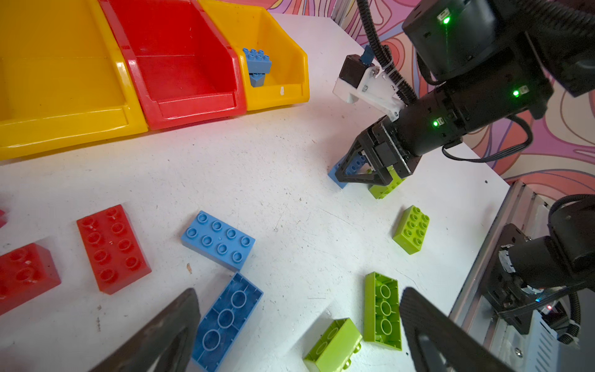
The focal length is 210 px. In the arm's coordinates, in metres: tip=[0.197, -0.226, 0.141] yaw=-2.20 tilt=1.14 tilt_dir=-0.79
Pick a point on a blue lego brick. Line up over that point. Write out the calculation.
Blue lego brick: at (224, 321)
Going straight down, the gripper lands at: (249, 329)
Offset right in the image ≈ -0.024 m
Offset up in the image ≈ 0.005 m
Image right, in the arm's axes = (cos(yaw), sin(yaw)) = (cos(-2.20), sin(-2.20)) = (-0.589, -0.808)
Image up, in the arm's axes = (-sin(yaw), cos(yaw)) = (0.808, -0.589)
Move = offset right × image right + offset up × image up = -0.024 × (-0.589, -0.808) + 0.005 × (0.808, -0.589) = (0.018, 0.016) m
New position = tip + move = (0.197, -0.226) + (0.018, 0.016) = (0.215, -0.210) m
Length of the move = √(0.018² + 0.016²) = 0.024 m
Already lined up (within 0.02 m)? 0.024 ≥ 0.02, so no
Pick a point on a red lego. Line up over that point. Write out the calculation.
Red lego: at (114, 252)
Going straight down, the gripper lands at: (249, 329)
Offset right in the image ≈ -0.123 m
Offset up in the image ≈ 0.048 m
Image right, in the arm's axes = (cos(yaw), sin(yaw)) = (cos(-2.20), sin(-2.20)) = (-0.589, -0.808)
Image up, in the arm's axes = (-sin(yaw), cos(yaw)) = (0.808, -0.589)
Move = offset right × image right + offset up × image up = -0.123 × (-0.589, -0.808) + 0.048 × (0.808, -0.589) = (0.111, 0.071) m
New position = tip + move = (0.197, -0.226) + (0.111, 0.071) = (0.308, -0.155) m
Length of the move = √(0.111² + 0.071²) = 0.132 m
Already lined up (within 0.02 m)? 0.132 ≥ 0.02, so no
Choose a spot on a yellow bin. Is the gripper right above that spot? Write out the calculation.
Yellow bin: at (69, 101)
Going straight down, the gripper lands at: (249, 329)
Offset right in the image ≈ -0.242 m
Offset up in the image ≈ 0.205 m
Image right, in the arm's axes = (cos(yaw), sin(yaw)) = (cos(-2.20), sin(-2.20)) = (-0.589, -0.808)
Image up, in the arm's axes = (-sin(yaw), cos(yaw)) = (0.808, -0.589)
Move = offset right × image right + offset up × image up = -0.242 × (-0.589, -0.808) + 0.205 × (0.808, -0.589) = (0.308, 0.075) m
New position = tip + move = (0.197, -0.226) + (0.308, 0.075) = (0.505, -0.151) m
Length of the move = √(0.308² + 0.075²) = 0.317 m
Lined up (within 0.02 m)? 0.317 ≥ 0.02, so no
